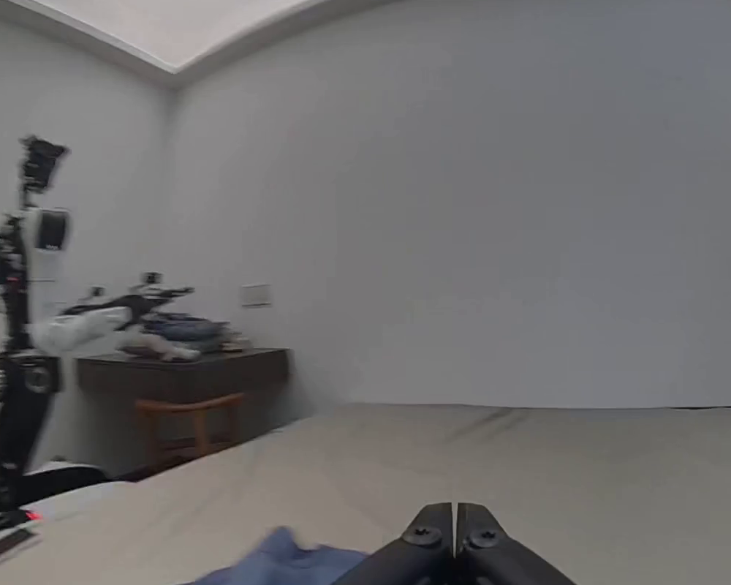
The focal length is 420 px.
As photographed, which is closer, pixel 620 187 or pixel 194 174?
pixel 620 187

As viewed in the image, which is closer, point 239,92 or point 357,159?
point 357,159

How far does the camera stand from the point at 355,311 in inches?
67.01

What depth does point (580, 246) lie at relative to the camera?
1314mm

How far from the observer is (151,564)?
0.536m

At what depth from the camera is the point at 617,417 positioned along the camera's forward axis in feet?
3.747

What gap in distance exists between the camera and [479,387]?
1459 millimetres

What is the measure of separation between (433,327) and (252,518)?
1.004 metres

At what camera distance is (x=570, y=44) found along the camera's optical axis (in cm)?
134.4

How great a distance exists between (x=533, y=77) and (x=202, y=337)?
1716 mm

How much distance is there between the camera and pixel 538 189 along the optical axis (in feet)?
4.559

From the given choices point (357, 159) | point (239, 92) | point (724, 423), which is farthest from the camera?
point (239, 92)

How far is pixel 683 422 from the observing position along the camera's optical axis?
97.3cm

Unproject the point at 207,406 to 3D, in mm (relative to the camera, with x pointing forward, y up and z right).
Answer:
(1391, -388, -570)

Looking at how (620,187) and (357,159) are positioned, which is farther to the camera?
(357,159)

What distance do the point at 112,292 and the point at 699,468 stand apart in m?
2.540

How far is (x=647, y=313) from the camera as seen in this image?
46.95 inches

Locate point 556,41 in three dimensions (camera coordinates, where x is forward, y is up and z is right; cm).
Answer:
(137.0, 104.2, 71.1)

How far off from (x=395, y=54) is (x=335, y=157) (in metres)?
0.540

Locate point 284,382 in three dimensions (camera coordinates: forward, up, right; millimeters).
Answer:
(1826, -392, -369)

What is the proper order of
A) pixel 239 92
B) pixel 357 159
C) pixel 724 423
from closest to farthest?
pixel 724 423, pixel 357 159, pixel 239 92

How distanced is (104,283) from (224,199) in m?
0.782

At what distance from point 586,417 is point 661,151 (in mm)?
1002
